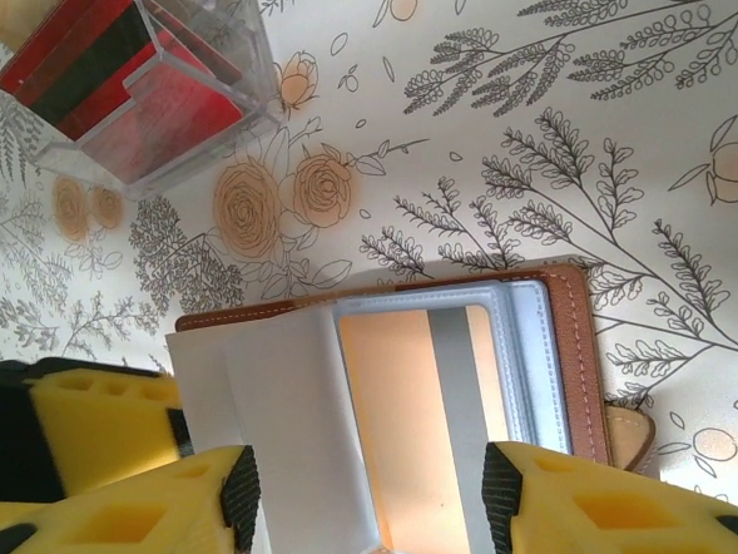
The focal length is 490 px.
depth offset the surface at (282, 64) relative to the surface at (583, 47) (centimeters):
5.3
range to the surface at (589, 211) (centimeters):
12.9
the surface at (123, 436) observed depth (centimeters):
15.1
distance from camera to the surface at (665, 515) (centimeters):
6.3
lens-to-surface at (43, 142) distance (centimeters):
28.5
